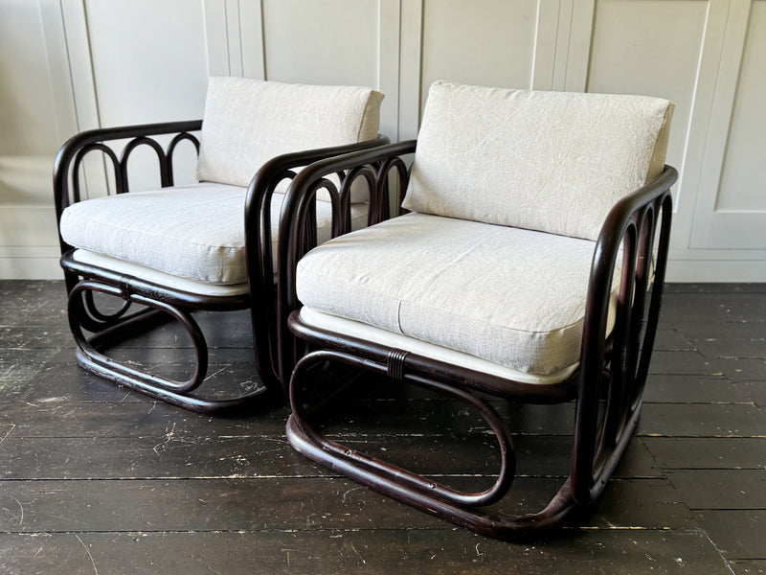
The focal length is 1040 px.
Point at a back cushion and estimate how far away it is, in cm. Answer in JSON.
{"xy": [535, 156], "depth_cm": 221.1}
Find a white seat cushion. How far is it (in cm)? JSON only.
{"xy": [458, 287], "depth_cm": 190.2}
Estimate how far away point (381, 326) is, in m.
1.963
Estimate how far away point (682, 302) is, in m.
2.983
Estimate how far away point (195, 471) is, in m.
2.087
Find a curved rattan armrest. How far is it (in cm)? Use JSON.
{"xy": [629, 318], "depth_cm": 191.8}
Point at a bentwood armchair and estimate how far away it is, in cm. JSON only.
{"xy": [493, 282], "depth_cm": 191.3}
